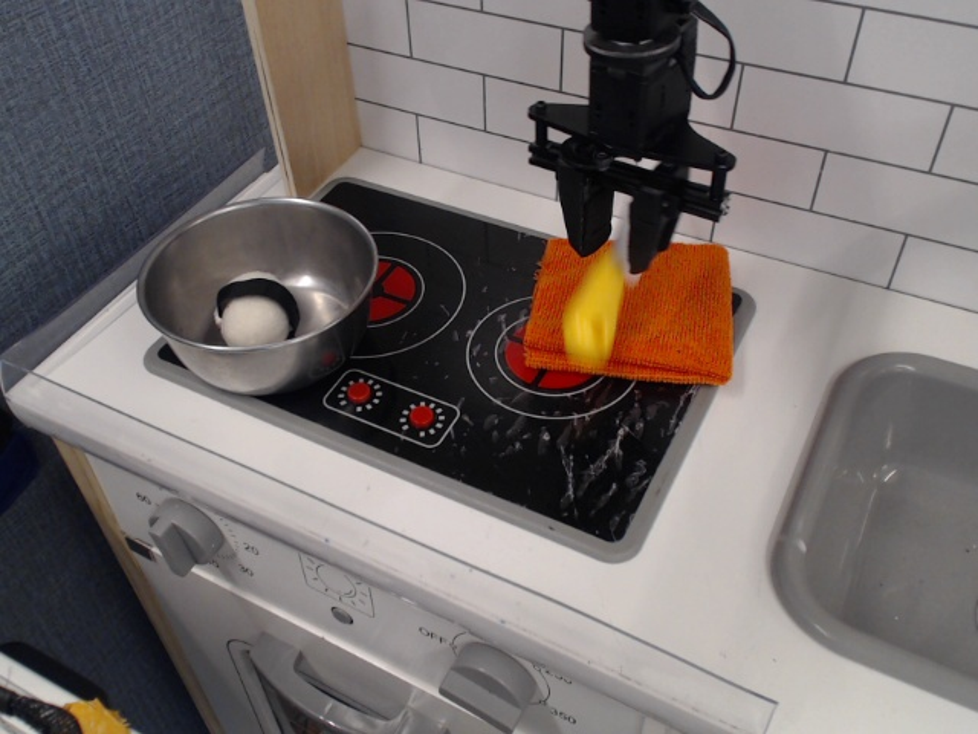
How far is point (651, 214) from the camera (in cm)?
41.6
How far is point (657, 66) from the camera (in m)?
0.385
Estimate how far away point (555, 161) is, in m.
0.445
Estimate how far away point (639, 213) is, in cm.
42.0
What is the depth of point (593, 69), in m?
0.393
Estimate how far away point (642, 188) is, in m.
0.414
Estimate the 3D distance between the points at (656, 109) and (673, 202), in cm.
4.2
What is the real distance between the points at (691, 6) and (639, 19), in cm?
2.5
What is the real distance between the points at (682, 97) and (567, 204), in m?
0.071
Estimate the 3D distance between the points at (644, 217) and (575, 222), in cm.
4.0
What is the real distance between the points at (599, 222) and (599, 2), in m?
0.118
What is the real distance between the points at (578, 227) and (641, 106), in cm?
7.6
